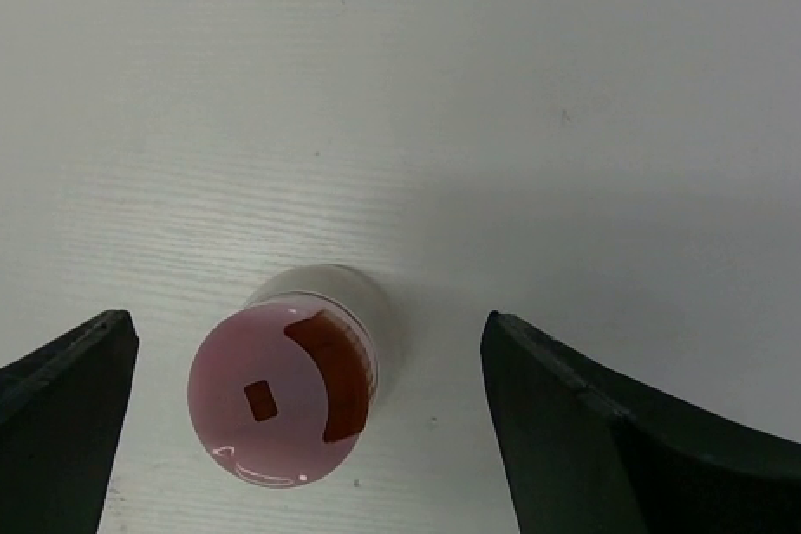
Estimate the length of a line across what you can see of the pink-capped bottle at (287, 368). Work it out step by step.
True size ~ 4.4 cm
Edge pixels: (213, 331), (368, 409)
Size in the image = sqrt((368 - 213)**2 + (409 - 331)**2) = 174 px
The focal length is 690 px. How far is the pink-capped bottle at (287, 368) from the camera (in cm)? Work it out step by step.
Distance = focal length * true size / size in the image = 690 * 4.4 / 174 = 17.4 cm
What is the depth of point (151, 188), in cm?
29.1
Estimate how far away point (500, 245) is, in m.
0.271
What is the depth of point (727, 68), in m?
0.263
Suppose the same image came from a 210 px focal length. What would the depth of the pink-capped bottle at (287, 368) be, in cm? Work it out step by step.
Distance = focal length * true size / size in the image = 210 * 4.4 / 174 = 5.3 cm
